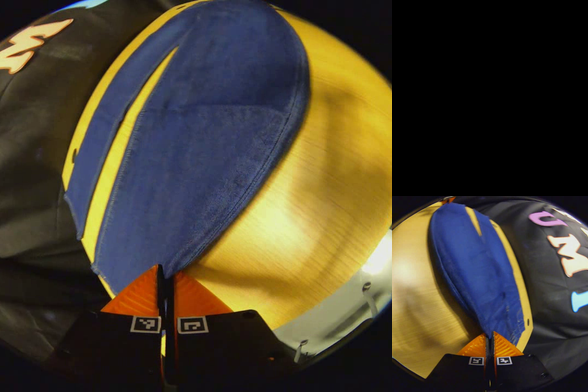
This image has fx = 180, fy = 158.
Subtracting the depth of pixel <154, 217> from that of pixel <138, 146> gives 0.033 meters.
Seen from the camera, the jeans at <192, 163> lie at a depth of 0.162 meters.
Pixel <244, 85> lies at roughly 0.131 meters from the camera.
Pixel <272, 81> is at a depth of 0.113 meters.
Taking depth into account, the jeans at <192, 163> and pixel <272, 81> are 0.120 meters apart.
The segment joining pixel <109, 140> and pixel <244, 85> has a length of 0.267 meters.
